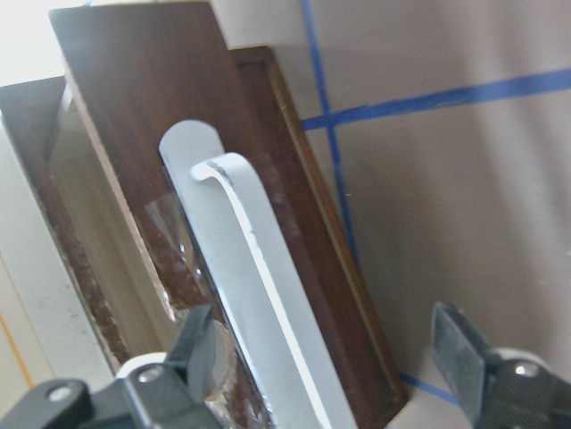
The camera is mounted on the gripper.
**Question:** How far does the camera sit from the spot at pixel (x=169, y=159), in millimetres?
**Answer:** About 185 mm.

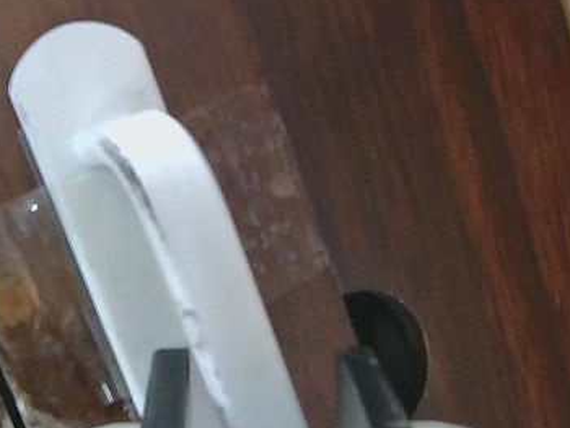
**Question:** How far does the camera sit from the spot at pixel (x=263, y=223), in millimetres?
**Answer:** About 176 mm.

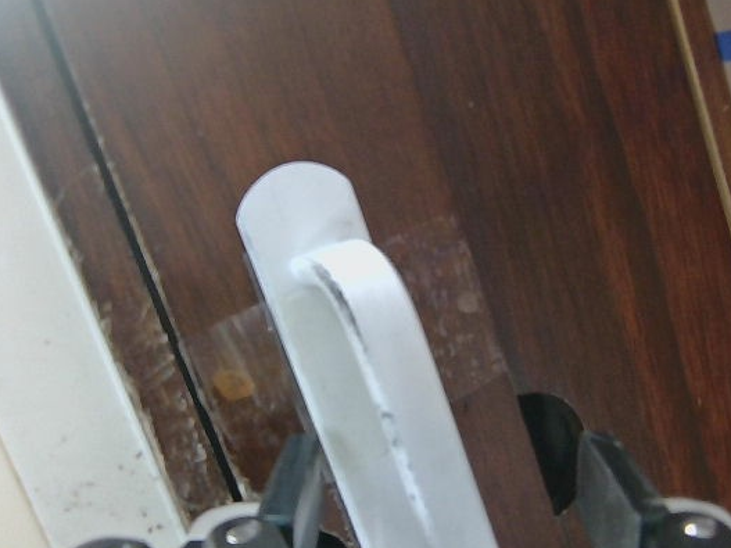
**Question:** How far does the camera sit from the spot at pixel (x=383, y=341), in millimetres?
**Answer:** About 130 mm.

